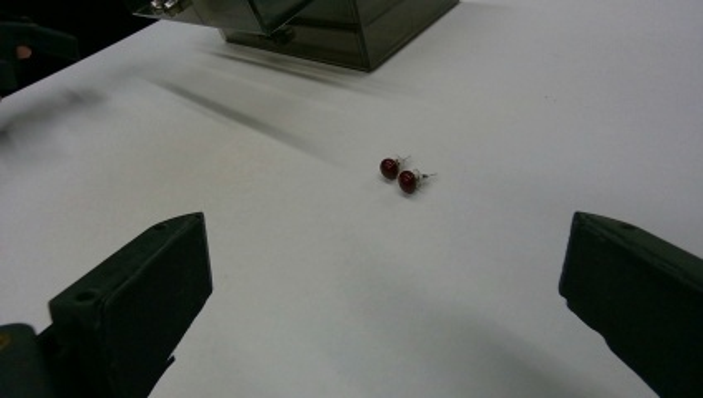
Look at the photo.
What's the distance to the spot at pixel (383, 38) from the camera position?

279 mm.

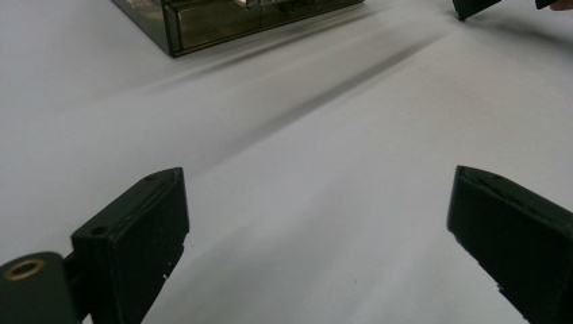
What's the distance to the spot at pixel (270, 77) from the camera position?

215 mm.

